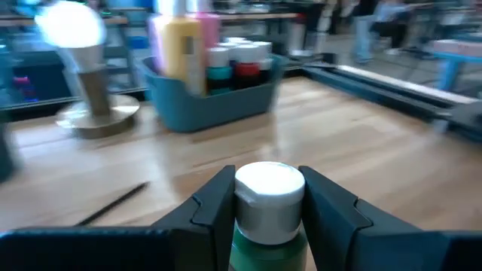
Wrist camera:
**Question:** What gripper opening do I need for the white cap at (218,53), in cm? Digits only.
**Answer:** 2.8

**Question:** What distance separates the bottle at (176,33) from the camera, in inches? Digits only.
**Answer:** 10.9

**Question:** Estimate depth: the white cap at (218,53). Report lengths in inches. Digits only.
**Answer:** 12.6

